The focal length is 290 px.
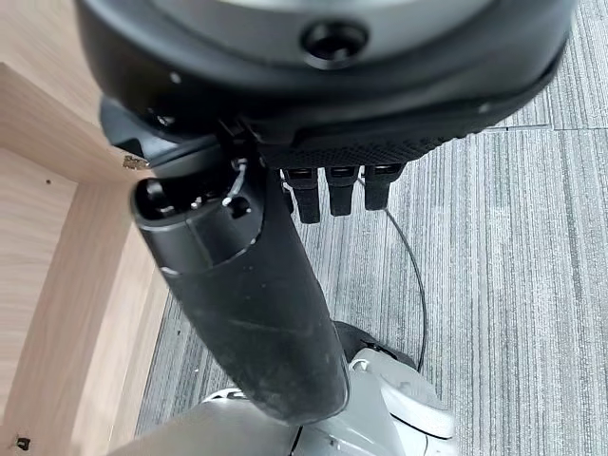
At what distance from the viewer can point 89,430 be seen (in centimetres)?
61.8

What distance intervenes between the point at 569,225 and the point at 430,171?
0.265 meters

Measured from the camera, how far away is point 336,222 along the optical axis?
66.2 cm

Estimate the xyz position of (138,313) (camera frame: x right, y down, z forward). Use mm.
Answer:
(-379, 174, 666)

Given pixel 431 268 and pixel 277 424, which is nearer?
pixel 277 424

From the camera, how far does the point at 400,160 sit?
0.251 ft

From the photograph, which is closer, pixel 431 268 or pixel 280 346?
pixel 280 346

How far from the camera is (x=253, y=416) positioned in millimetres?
154

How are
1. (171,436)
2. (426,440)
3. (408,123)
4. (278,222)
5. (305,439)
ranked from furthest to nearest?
1. (426,440)
2. (305,439)
3. (171,436)
4. (278,222)
5. (408,123)

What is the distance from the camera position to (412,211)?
620 mm

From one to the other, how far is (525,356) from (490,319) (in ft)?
0.249

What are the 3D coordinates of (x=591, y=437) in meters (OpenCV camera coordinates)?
(0.456, 0.316, 0.442)

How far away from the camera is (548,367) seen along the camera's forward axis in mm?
484

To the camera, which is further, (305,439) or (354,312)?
(354,312)

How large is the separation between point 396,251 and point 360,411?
0.455 metres

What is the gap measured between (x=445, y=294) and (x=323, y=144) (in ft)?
1.894

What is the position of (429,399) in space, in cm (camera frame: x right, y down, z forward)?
(12.7, 16.1, 28.8)

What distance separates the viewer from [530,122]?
60.1 centimetres

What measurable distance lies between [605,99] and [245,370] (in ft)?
2.788

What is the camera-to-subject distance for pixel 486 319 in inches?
20.83

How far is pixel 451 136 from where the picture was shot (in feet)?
0.210

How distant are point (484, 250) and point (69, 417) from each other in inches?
37.50

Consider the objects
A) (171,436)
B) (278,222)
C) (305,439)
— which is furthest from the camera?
(305,439)
